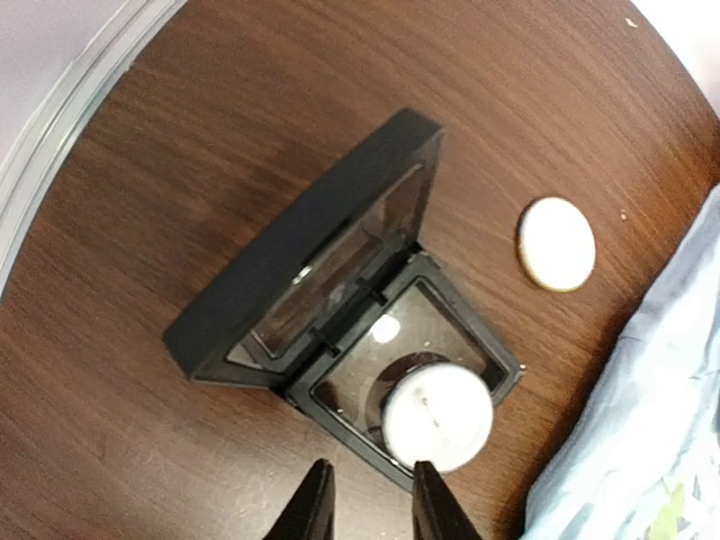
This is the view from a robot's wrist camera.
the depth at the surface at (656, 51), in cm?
Estimated at 19.1 cm.

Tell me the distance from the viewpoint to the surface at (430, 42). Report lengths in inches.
The surface at (430, 42) sits about 5.6 in away.

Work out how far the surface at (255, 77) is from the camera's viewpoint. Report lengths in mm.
I'd say 125 mm.

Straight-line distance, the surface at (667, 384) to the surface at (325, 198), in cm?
I'd say 22.0 cm.

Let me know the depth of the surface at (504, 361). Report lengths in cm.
14.4 cm, roughly.

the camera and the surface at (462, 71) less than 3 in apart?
no

